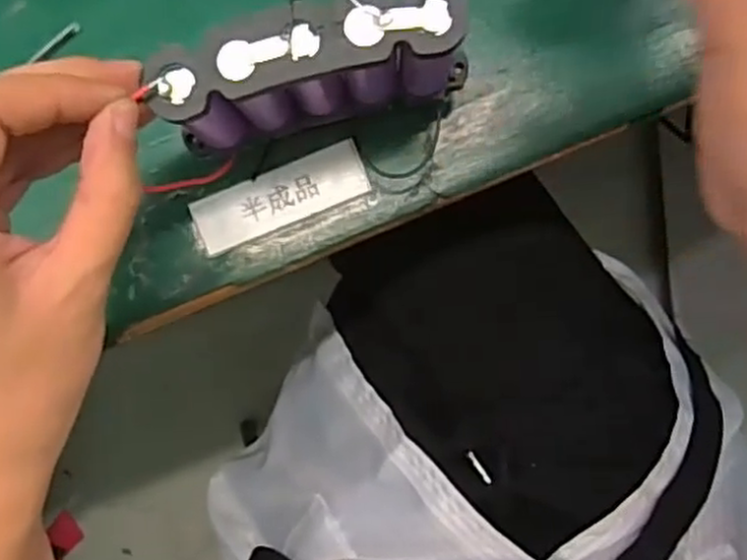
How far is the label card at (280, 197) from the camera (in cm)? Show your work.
Endpoints: (196, 233), (363, 163)
Physical span ≈ 8.3 cm
Span in pixels = √((363 − 196)² + (233 − 163)²) = 181 px
Focal length ≈ 730 px
Distance from the camera = focal length × physical span ÷ span in pixels = 730 × 8.3 ÷ 181 = 33.5 cm
